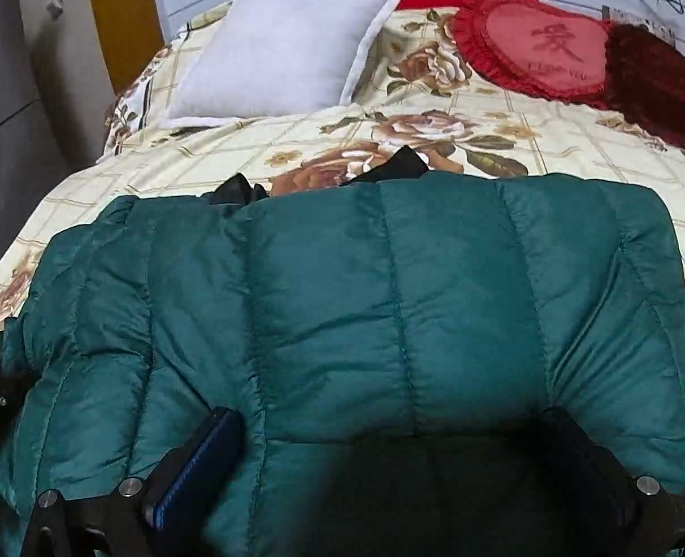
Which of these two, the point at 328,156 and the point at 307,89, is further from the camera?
the point at 307,89

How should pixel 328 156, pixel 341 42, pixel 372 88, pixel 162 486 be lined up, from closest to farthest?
pixel 162 486 < pixel 328 156 < pixel 341 42 < pixel 372 88

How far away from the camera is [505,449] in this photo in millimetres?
91

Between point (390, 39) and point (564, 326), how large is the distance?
804mm

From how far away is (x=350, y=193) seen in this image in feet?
0.45

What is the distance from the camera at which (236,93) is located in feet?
1.83

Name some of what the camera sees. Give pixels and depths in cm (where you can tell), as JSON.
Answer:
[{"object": "dark red cushion", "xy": [663, 80]}, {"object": "jacket", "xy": [381, 318]}, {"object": "red heart cushion", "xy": [540, 46], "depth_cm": 56.5}, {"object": "white pillow", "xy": [280, 52], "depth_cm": 52.6}]

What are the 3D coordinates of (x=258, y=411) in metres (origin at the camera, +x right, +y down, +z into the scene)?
(-0.030, 0.045, 0.112)

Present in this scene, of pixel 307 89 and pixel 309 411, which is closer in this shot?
pixel 309 411

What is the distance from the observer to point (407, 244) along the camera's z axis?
0.12 m

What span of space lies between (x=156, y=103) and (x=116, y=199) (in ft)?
2.03

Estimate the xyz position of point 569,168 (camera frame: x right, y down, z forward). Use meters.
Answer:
(0.219, -0.116, 0.280)

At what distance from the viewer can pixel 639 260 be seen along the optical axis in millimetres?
105

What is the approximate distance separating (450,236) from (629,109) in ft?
2.53

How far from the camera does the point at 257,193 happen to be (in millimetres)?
277

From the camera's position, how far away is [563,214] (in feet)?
0.39

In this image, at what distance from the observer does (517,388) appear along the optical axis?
9.7cm

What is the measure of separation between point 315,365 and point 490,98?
0.69 metres
